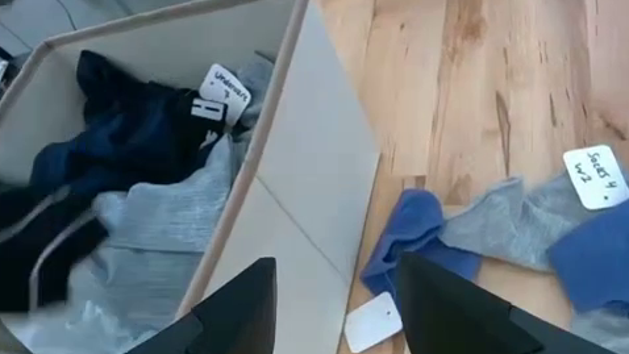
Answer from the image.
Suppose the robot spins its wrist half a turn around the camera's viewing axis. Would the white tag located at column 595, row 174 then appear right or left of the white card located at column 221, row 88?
left

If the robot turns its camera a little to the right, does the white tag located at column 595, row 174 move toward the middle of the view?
yes

